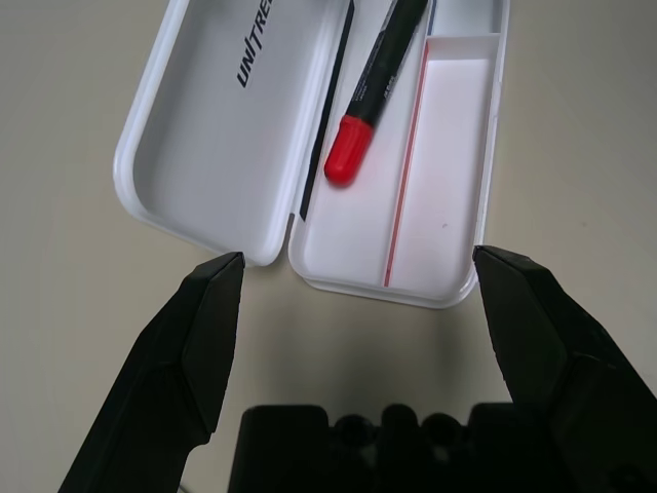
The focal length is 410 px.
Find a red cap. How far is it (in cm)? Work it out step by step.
Position in the image: (350, 146)
Edge pixels: (336, 185), (360, 119)
Size in pixels = √((360 - 336)² + (185 - 119)²) = 70 px
Real size ≈ 3.5 cm
Depth = focal length × real size / size in pixels = 410 × 3.5 / 70 = 20.5 cm
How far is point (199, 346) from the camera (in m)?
0.09
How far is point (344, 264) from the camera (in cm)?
19.3
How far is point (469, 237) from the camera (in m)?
0.18
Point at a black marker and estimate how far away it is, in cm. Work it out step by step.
Position in the image: (375, 86)
Edge pixels: (359, 83), (388, 95)
Size in pixels = √((388 - 359)² + (95 - 83)²) = 31 px
Real size ≈ 1.6 cm
Depth = focal length × real size / size in pixels = 410 × 1.6 / 31 = 21.2 cm
